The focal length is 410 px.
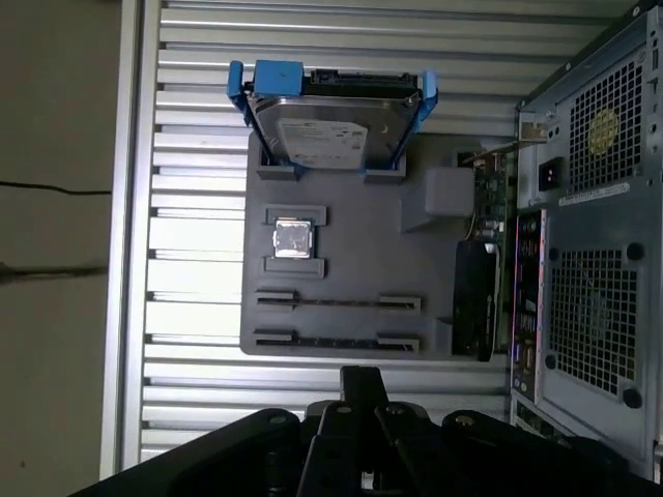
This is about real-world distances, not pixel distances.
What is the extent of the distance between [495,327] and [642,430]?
105mm

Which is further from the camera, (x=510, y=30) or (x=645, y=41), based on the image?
(x=510, y=30)

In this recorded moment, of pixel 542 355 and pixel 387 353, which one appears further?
pixel 387 353

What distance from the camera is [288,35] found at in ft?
1.266

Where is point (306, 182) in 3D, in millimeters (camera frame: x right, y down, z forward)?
(-24, -64, 374)

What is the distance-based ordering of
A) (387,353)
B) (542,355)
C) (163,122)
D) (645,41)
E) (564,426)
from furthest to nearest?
(163,122) > (387,353) > (542,355) > (564,426) > (645,41)

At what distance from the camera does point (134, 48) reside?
0.381 metres

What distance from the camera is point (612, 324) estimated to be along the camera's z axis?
0.244 meters

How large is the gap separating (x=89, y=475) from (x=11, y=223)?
2.507 feet

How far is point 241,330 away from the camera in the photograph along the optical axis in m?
0.370

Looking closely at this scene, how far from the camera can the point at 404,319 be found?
1.217 ft

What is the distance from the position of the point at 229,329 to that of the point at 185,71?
0.808 feet

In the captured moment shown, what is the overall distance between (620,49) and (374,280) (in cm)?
24.1

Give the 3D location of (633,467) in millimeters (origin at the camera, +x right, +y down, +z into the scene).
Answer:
(166, 118, 223)

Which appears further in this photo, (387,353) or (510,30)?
(510,30)

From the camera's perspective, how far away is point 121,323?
376mm

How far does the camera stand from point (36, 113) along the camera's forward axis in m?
1.199

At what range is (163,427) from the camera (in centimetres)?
37.7

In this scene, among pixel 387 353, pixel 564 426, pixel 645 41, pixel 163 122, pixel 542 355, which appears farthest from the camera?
pixel 163 122

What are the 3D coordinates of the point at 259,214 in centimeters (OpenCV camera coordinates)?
(-6.6, -3.5, 37.0)

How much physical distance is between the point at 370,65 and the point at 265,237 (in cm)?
19.1

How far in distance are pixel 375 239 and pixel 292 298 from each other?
0.092 metres

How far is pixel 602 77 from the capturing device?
0.283 metres
